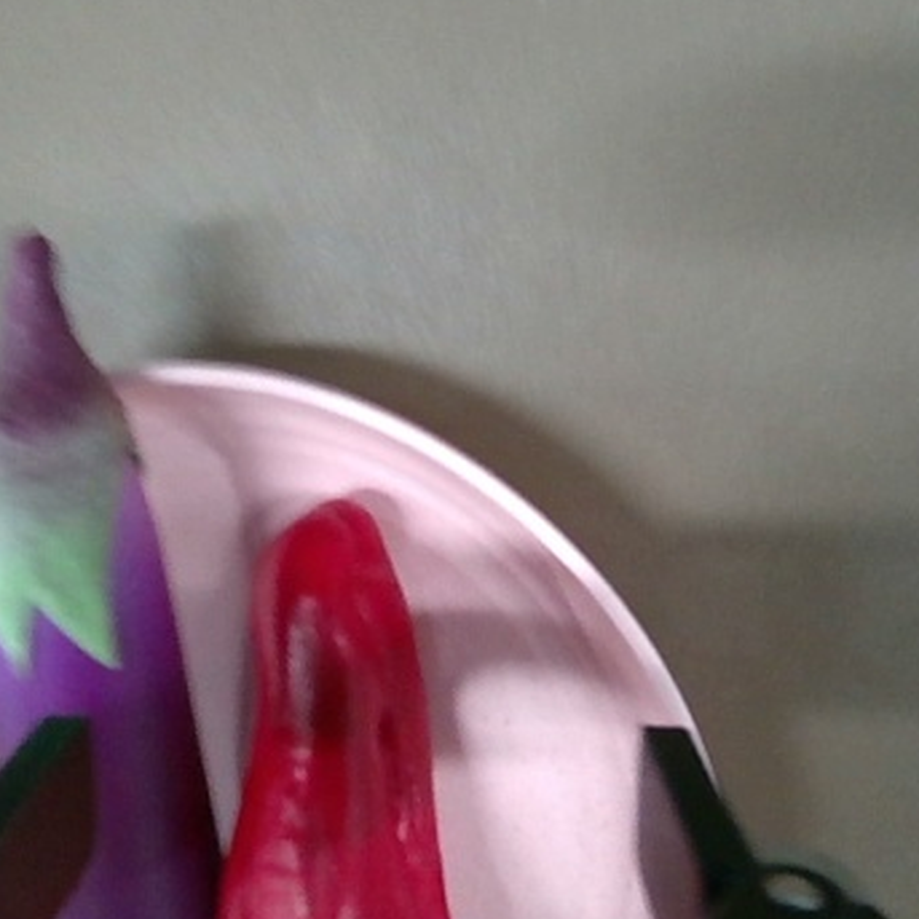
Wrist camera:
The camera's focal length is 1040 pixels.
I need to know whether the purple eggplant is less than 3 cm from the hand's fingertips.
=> No.
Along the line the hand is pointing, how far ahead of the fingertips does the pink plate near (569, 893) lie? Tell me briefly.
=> 4.1 cm or so.
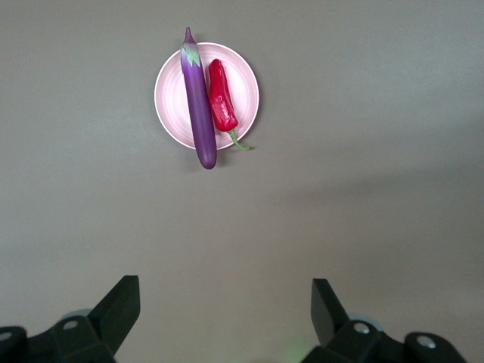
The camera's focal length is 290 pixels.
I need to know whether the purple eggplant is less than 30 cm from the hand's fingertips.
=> No.
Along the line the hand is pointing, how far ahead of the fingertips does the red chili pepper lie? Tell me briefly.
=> 38.4 cm or so.
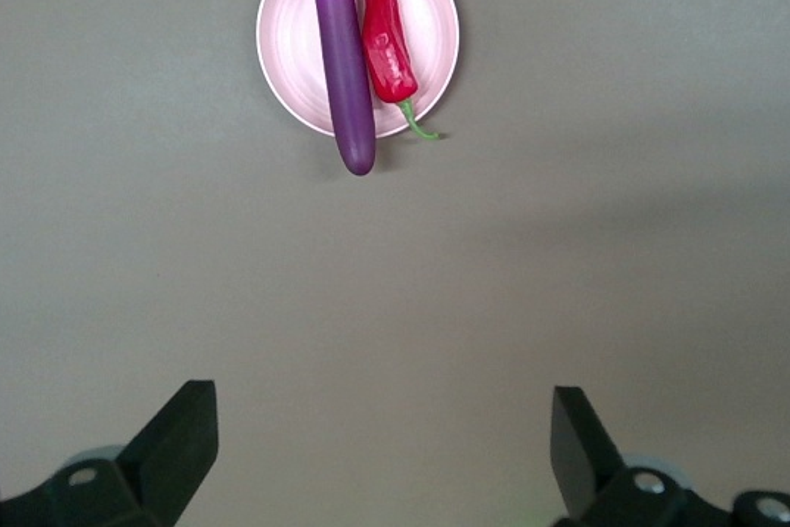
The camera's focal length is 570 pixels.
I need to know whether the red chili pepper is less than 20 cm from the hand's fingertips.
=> No.
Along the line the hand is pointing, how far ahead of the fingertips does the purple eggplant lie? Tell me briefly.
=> 37.2 cm or so.
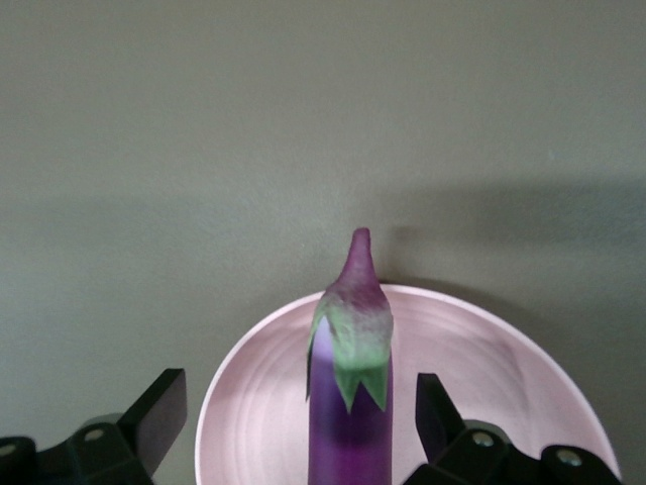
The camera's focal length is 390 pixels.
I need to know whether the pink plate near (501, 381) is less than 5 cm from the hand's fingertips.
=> No.
